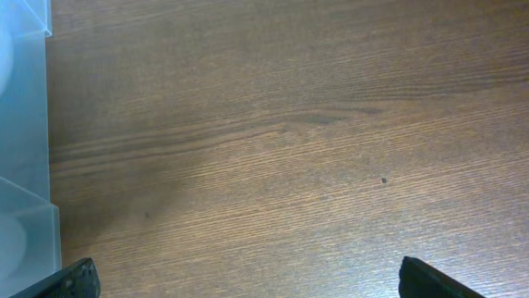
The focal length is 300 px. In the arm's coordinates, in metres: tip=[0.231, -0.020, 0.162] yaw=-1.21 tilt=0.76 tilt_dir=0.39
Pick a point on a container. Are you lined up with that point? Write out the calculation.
Container: at (3, 214)
Spot straight below the gripper: (248, 271)
Gap right in the image ≈ -0.193 m
Gap up in the image ≈ 0.041 m
Image right, in the arm's axes = (cos(yaw), sin(yaw)) = (cos(-1.21), sin(-1.21)) = (0.353, -0.936)
Image up, in the arm's axes = (-sin(yaw), cos(yaw)) = (0.936, 0.353)
Move = gap right × image right + gap up × image up = -0.193 × (0.353, -0.936) + 0.041 × (0.936, 0.353) = (-0.030, 0.195) m
New position = tip + move = (0.231, -0.020) + (-0.030, 0.195) = (0.201, 0.175) m
Length of the move = √((-0.030)² + 0.195²) = 0.197 m
Lined up (within 0.02 m)? 0.197 ≥ 0.02, so no
